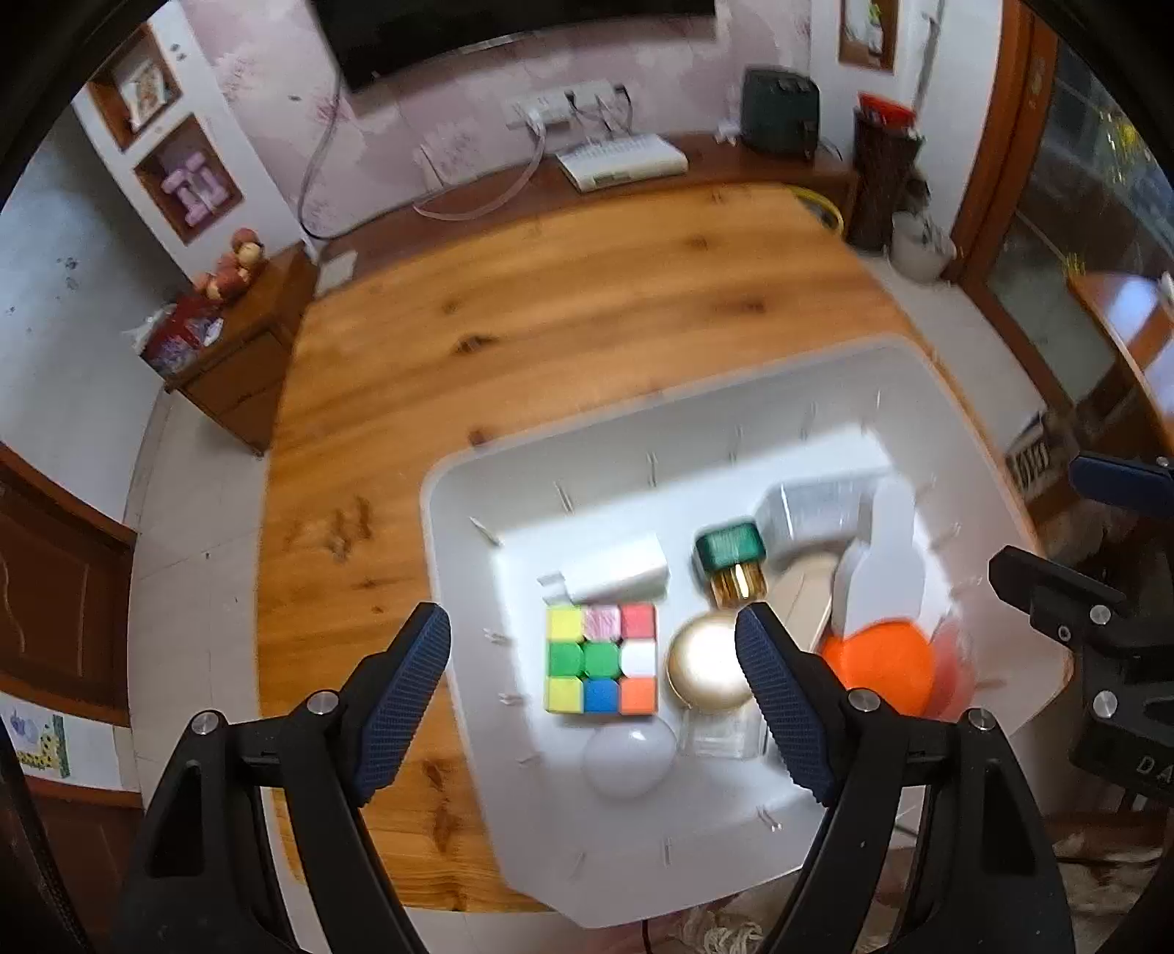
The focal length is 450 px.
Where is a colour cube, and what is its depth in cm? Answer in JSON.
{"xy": [601, 650], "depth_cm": 20.7}
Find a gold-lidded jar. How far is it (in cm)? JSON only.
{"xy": [731, 555], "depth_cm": 23.5}
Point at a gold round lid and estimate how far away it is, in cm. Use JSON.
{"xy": [706, 680], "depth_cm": 20.1}
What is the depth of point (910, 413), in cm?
24.2
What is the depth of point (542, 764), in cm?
23.0
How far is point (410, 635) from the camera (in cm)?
9.5
